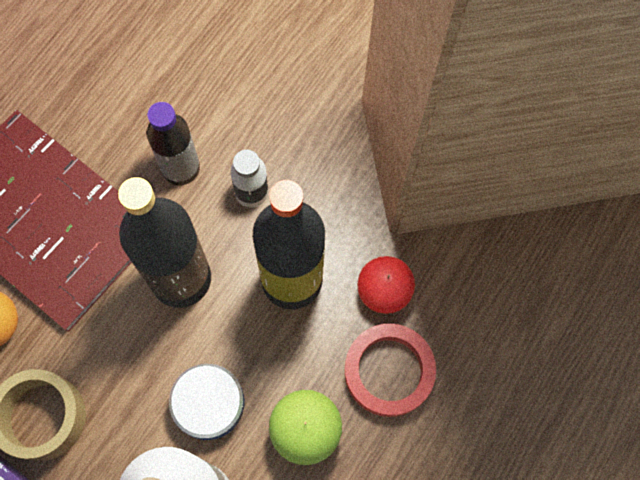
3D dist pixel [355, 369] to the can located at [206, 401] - 17.6 cm
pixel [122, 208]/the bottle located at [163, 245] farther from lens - Pixel [122, 208]
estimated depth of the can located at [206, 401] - 101.7 cm
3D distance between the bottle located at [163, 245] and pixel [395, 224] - 32.1 cm
